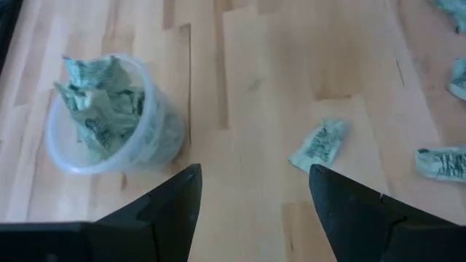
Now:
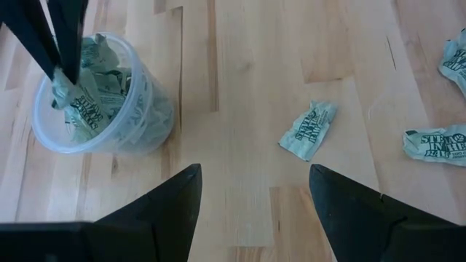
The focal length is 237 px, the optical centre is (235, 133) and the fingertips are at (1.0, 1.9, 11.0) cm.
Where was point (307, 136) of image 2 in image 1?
[318, 154]
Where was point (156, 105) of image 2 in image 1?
[167, 123]
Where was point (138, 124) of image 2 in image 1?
[150, 144]
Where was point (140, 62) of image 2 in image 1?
[152, 83]
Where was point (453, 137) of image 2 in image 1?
[465, 156]
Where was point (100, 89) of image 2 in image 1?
[114, 109]
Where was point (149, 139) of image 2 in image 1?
[159, 156]
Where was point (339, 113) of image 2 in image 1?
[350, 131]
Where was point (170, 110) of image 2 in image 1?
[180, 127]
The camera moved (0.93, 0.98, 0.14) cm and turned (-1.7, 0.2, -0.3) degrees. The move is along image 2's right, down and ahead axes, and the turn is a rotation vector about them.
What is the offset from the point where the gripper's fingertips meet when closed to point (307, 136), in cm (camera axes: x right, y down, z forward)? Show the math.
In image 1: (318, 154)
Lens distortion: small
Without the rotation = (318, 154) rotated by (1.7, -0.2, 0.3) degrees = (317, 147)
Parallax in y = 147 - 136 = 11 px
Pixels from centre = 147 - 133 = 14 px
Depth = (focal length * move down - pixels from centre * move ahead) / parallax = (237 * 0.98 - 14 * 0.14) / 11 = (232.26 - 1.96) / 11 = 230.3 / 11 = 20.9 cm
Right of the camera = (x - centre x) * depth / focal length = (307 - 235) * 20.9 / 237 = 6.3 cm
Down from the camera = (y - centre y) * depth / focal length = (136 - 133) * 20.9 / 237 = 0.3 cm
From the fingertips = (right, down, depth) - fingertips = (6.3, 0.3, 20.9) - (1.0, 1.9, 11.0) = (5.3, -1.6, 9.9) cm
If I closed now, would that point be between the fingertips? no
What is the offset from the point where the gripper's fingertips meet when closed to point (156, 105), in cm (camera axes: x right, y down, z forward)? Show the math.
In image 1: (167, 123)
Lens distortion: small
Without the rotation = (167, 123) rotated by (1.7, -0.2, 0.3) degrees = (166, 116)
Parallax in y = 116 - 105 = 11 px
Pixels from centre = 116 - 133 = -17 px
Depth = (focal length * move down - pixels from centre * move ahead) / parallax = (237 * 0.98 - (-17) * 0.14) / 11 = (232.26 - (-2.38)) / 11 = 234.64 / 11 = 21.3 cm
Right of the camera = (x - centre x) * depth / focal length = (156 - 235) * 21.3 / 237 = -7.1 cm
Down from the camera = (y - centre y) * depth / focal length = (105 - 133) * 21.3 / 237 = -2.5 cm
From the fingertips = (right, down, depth) - fingertips = (-7.1, -2.5, 21.3) - (1.0, 1.9, 11.0) = (-8.1, -4.4, 10.3) cm
If I closed now, would that point be between the fingertips? no
